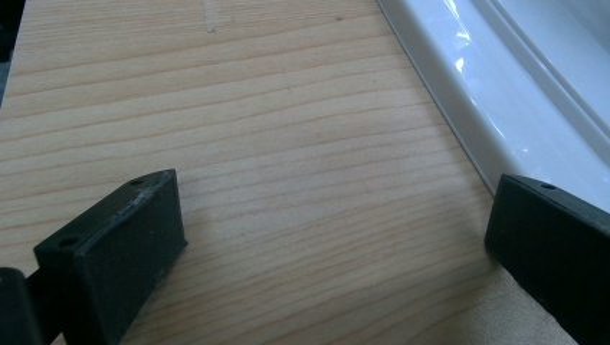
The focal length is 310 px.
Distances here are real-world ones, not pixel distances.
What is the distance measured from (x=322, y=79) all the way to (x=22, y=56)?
12.3 cm

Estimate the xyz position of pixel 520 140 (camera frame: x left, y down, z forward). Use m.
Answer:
(-0.075, -0.011, 0.108)

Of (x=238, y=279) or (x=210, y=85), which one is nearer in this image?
(x=238, y=279)

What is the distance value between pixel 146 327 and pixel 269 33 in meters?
0.117

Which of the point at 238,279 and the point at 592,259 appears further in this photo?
the point at 238,279

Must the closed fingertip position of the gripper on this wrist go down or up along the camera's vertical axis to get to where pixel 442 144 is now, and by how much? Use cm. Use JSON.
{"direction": "up", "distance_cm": 1.8}

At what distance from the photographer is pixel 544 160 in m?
0.105

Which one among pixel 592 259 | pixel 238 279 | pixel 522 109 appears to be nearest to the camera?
pixel 592 259

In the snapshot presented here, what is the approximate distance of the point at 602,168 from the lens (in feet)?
0.349

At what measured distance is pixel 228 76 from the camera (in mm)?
124

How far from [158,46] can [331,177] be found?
0.302 ft

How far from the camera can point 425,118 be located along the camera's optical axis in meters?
0.117

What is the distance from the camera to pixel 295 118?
116 mm

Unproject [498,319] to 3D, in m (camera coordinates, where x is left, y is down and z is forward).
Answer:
(-0.055, 0.042, 0.089)

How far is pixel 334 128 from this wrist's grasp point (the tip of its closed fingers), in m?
0.024

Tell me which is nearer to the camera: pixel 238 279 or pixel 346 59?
pixel 238 279

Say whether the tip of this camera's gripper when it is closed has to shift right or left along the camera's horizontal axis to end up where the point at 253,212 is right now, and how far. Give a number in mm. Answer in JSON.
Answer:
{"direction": "left", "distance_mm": 26}

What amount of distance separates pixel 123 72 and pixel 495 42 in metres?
0.153

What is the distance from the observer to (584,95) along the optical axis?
11.9 centimetres

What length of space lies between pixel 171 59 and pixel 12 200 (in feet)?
0.243

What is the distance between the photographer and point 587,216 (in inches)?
2.47

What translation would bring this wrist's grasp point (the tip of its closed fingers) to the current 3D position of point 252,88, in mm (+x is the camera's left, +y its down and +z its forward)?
(30, -40, 8)

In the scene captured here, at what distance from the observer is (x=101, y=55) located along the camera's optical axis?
0.128m

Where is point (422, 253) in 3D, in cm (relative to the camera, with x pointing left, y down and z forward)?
(-3.6, 2.5, 9.6)

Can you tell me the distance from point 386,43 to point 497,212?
84 millimetres

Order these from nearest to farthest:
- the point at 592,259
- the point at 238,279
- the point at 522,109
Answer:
the point at 592,259 < the point at 238,279 < the point at 522,109

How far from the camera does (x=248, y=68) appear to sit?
0.413ft
